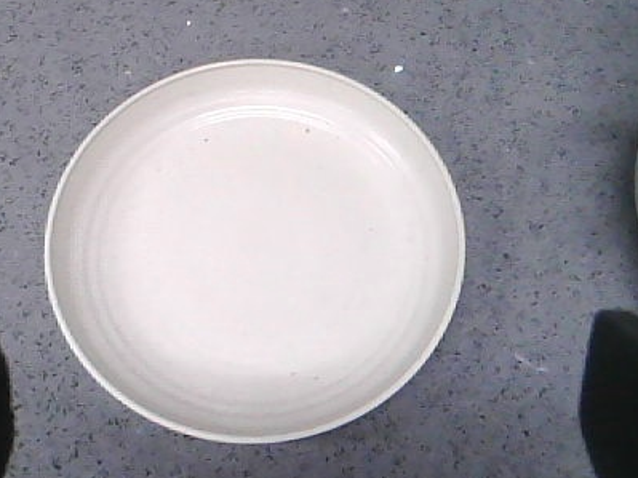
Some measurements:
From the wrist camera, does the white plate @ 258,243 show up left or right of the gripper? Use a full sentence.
To center on the white plate @ 258,243, the arm must translate left.

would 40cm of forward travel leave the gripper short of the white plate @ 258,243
nope

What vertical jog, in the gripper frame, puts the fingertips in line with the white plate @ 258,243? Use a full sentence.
The gripper's vertical error to the white plate @ 258,243, expressed in its own frame, is 10.2cm down.

